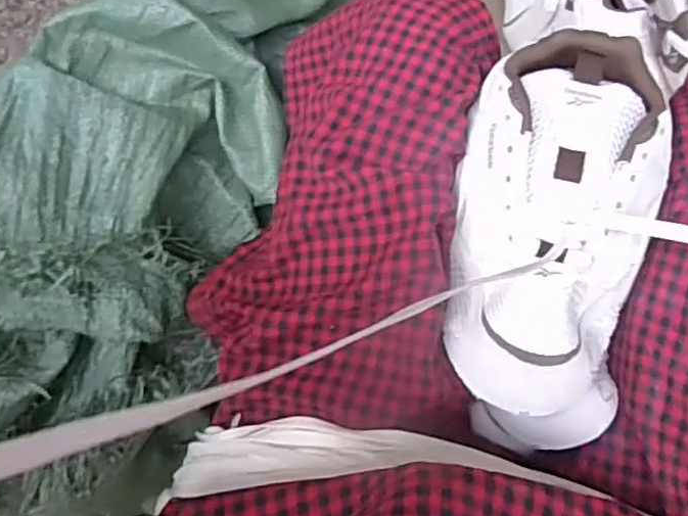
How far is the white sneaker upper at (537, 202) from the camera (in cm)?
39.1
